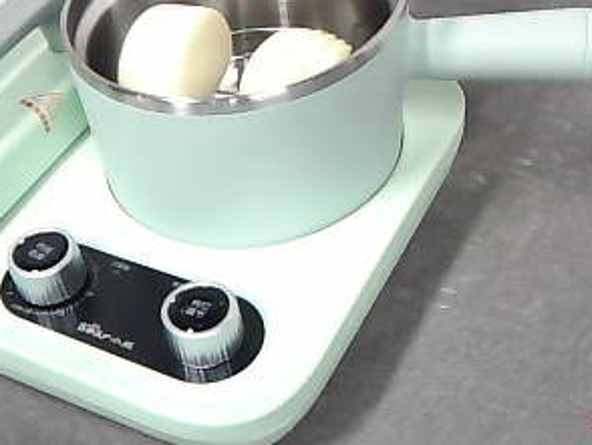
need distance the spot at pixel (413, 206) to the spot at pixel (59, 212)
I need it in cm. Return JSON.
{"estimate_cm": 17.5}
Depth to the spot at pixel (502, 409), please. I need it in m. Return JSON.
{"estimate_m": 0.415}
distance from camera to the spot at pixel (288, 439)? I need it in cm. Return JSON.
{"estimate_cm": 40.9}
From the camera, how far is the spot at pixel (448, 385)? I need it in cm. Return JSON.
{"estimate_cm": 42.6}
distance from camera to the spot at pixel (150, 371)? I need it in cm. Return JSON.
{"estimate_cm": 37.5}
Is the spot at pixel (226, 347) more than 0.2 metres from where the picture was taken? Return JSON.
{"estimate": true}
